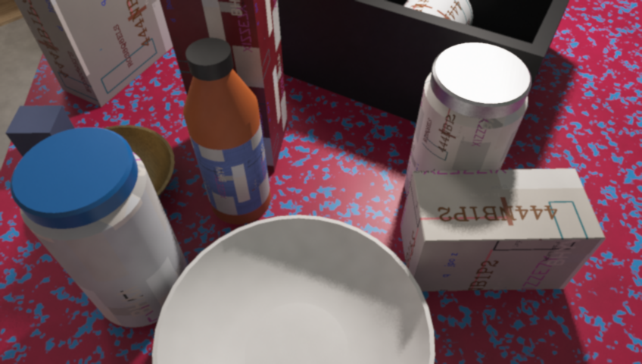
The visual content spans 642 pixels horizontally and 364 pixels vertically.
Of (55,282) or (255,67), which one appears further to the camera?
(55,282)

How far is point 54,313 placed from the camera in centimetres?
39.5

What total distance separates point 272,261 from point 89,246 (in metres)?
0.151

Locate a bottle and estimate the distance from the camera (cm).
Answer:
[225, 134], 35.6 cm

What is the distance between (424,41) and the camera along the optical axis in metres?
0.448

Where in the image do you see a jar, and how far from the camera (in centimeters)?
(469, 110), 34.2 centimeters

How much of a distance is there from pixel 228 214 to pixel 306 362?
0.144m

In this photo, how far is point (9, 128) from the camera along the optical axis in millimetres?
457

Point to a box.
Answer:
[497, 229]

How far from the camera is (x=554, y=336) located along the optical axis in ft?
1.252

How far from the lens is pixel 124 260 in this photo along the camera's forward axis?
313 mm

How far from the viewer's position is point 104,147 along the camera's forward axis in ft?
0.979

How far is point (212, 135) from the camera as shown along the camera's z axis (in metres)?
0.356

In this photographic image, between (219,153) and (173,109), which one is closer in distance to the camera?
(219,153)

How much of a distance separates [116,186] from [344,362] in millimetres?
206

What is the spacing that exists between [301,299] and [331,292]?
0.025m

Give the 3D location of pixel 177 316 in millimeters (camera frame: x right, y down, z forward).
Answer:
(-104, 97, 358)

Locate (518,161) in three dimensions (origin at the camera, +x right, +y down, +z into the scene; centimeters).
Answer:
(19.6, -2.1, 49.1)

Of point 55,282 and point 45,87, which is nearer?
point 55,282

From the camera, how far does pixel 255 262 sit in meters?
0.401
